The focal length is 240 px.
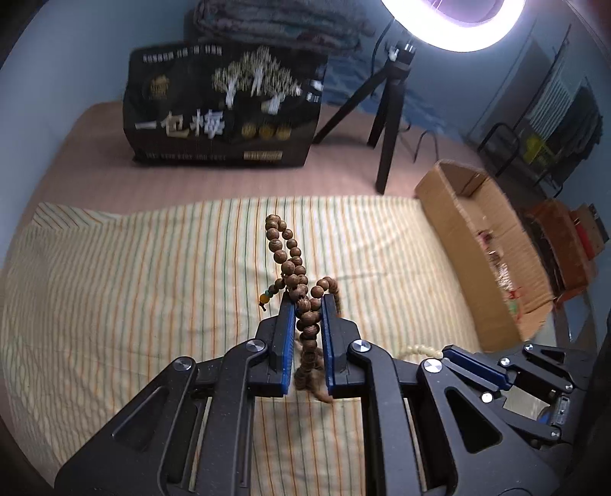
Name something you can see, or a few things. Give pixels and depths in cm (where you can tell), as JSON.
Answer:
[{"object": "striped cloth", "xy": [153, 268], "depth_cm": 18.0}, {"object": "ring light tripod", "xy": [385, 114]}, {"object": "black printed bag", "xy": [225, 114], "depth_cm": 22.0}, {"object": "long brown wooden bead necklace", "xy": [294, 262]}]

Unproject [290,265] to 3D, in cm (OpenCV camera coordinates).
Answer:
(-0.8, 1.3, 11.9)

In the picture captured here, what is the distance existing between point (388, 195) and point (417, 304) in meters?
0.158

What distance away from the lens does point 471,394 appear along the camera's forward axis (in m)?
0.048

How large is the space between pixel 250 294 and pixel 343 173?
0.681 ft

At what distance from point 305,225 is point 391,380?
0.193m

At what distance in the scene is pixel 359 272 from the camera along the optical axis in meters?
0.226

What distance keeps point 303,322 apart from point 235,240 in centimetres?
12.9

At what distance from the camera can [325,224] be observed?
9.77 inches

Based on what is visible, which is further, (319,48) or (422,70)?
(422,70)

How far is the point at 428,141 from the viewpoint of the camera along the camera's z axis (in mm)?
455

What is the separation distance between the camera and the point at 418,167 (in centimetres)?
37.4

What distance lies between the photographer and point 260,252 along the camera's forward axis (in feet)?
0.703

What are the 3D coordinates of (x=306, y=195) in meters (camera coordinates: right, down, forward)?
(0.000, -0.053, 0.272)

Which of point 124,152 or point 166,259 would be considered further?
point 124,152

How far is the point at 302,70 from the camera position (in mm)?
211

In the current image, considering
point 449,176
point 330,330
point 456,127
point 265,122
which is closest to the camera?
point 330,330

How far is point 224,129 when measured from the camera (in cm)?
22.9
